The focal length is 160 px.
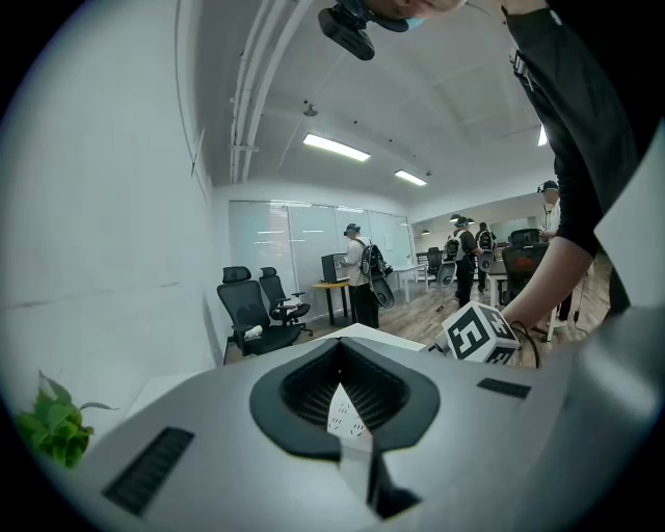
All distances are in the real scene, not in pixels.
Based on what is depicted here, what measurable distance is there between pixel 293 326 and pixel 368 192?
3958mm

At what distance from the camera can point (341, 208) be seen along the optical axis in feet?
11.81

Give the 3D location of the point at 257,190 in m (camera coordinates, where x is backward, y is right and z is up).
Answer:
(-2.544, -1.428, 1.348)

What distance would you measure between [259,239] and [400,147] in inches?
154.64

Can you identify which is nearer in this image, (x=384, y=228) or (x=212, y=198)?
(x=212, y=198)

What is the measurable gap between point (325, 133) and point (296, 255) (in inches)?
94.09

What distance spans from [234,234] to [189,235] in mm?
1338

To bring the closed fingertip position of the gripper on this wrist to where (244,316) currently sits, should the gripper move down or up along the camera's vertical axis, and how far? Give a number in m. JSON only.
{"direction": "down", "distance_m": 0.490}

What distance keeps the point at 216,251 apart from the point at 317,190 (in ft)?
7.67

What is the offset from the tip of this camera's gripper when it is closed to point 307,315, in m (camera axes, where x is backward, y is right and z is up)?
(-2.901, -0.569, -0.974)

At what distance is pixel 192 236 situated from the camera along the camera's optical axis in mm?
1159

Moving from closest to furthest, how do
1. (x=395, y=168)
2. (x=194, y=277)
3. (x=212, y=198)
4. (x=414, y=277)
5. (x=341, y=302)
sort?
(x=194, y=277) → (x=212, y=198) → (x=341, y=302) → (x=395, y=168) → (x=414, y=277)

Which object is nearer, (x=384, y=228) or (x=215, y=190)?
(x=215, y=190)

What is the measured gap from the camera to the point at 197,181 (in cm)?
122.9

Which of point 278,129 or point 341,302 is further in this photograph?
point 341,302

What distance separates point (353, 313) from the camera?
8.815ft

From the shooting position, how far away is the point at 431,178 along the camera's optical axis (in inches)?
177.70

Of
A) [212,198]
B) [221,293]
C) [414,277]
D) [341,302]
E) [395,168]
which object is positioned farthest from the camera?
[414,277]

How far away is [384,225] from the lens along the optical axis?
4.46 m

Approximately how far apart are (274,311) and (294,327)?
0.81m

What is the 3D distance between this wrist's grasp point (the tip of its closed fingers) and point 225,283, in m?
1.78

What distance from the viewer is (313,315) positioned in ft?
10.10

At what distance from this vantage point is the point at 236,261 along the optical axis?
233.8 centimetres

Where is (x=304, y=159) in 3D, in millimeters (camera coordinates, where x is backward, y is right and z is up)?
(-2964, -647, 2248)

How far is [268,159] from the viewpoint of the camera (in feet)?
8.55

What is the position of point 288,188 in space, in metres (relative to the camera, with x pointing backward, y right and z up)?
(-2.879, -0.933, 1.509)

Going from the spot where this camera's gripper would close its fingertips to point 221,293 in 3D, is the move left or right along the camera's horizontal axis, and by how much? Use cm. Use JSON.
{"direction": "left", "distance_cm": 112.8}
